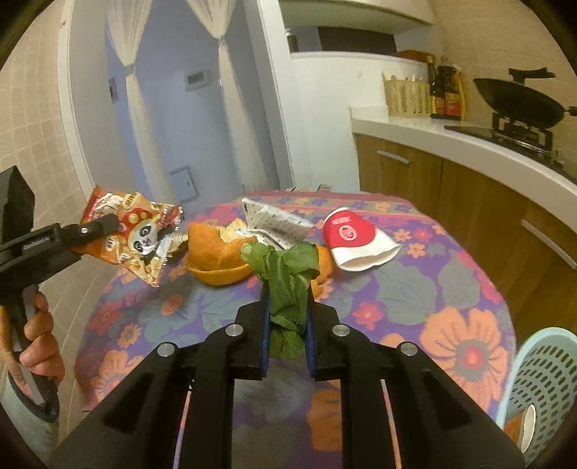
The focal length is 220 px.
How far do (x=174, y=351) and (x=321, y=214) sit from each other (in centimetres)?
33.6

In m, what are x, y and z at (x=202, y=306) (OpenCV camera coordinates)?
(-0.105, 0.088, 0.248)

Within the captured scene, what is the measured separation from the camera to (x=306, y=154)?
2.390 ft

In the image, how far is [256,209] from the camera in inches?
10.90

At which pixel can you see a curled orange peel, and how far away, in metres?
[216, 253], 0.234 metres

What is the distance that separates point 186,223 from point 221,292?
0.910 ft

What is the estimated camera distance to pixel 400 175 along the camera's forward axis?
567 millimetres

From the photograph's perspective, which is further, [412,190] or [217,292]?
[412,190]

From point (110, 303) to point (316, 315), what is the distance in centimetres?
37.6

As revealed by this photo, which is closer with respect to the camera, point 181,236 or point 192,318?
point 192,318

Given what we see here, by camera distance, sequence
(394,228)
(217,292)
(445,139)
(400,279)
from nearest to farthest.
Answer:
1. (400,279)
2. (217,292)
3. (394,228)
4. (445,139)

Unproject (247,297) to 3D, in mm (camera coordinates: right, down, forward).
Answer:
(-47, 73, 248)

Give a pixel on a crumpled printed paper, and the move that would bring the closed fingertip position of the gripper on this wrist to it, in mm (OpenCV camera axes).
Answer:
(278, 224), offset (-13, -49, 139)

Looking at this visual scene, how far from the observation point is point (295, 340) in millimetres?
97

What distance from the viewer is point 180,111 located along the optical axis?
5.525 ft

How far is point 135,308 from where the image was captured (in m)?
0.259

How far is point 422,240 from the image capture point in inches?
10.29

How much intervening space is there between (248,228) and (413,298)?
21.5 centimetres

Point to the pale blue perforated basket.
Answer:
[541, 368]

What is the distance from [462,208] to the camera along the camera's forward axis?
1.224 ft

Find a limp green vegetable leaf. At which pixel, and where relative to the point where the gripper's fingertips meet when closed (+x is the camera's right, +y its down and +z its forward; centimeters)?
(287,274), offset (-0.1, -1.7, -2.5)
